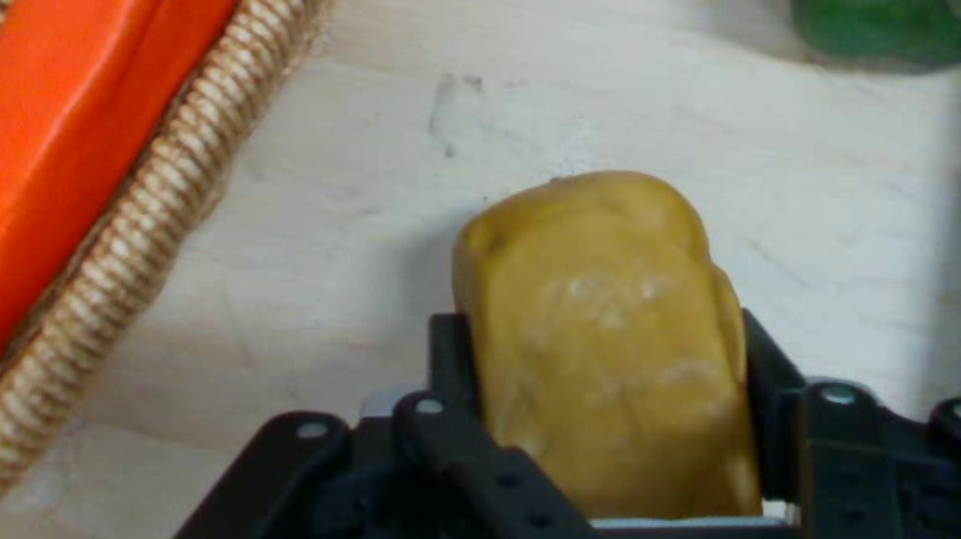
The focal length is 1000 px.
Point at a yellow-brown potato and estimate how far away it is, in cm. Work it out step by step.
Location: (613, 343)
Endpoints: (474, 363), (744, 336)
Apparent size = √((744 - 474)² + (363 - 336)²) = 271 px
Actual size ≈ 4.6 cm
Depth = focal length × actual size / apparent size = 1000 × 4.6 / 271 = 17.0 cm
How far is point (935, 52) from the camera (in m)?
0.220
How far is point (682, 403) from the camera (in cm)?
16.2
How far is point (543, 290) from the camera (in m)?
0.172
